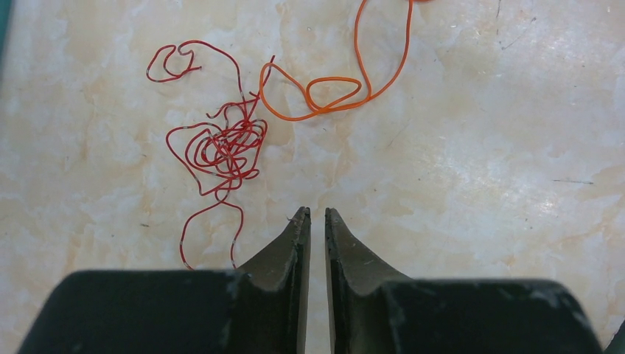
Input: What is the depth value of pixel (x=322, y=273)? No need to be exact.
Output: 22 cm
Input: How far does the camera sit from pixel (x=323, y=306)? No need to be exact.
Output: 23 cm
Input: From where the camera is, is pixel (x=36, y=231) the more distant one compared to pixel (x=412, y=209)? Reply YES or NO.
Output: YES
Input: Quick check: how far is pixel (x=323, y=306) from pixel (x=36, y=231)? No need to be exact.
Output: 27 cm
Input: Tell me how far into the scene pixel (x=508, y=255) sits, measured from the camera. No need to be exact.
Output: 19 cm
Input: How far into the scene is pixel (x=492, y=41), counting from the camera? No need to be exact.
Output: 19 cm
